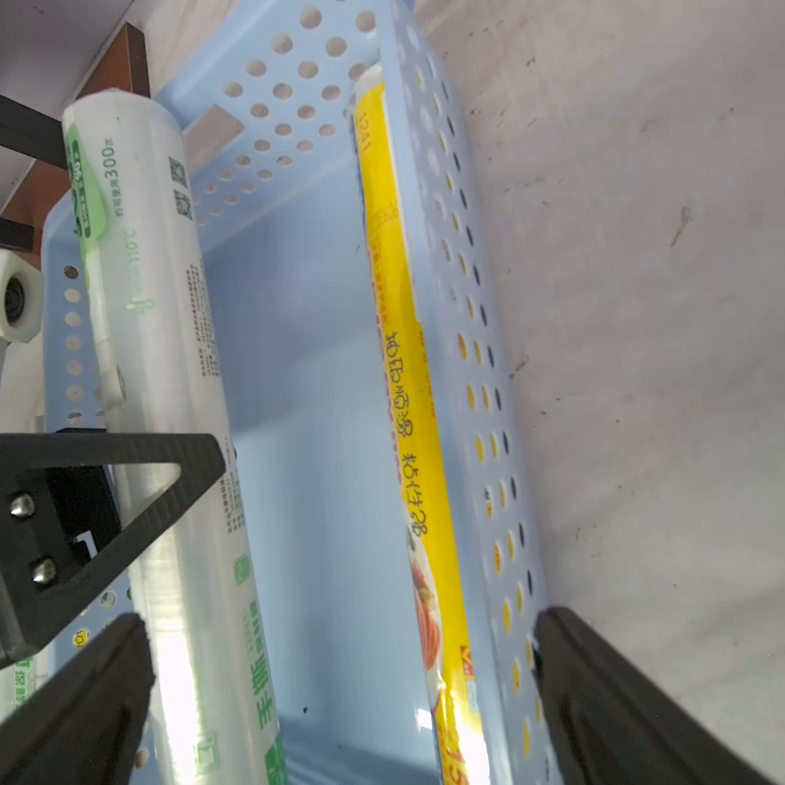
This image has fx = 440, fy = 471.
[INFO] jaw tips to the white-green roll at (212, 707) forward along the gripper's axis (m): 0.033
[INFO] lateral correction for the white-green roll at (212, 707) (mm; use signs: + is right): -47
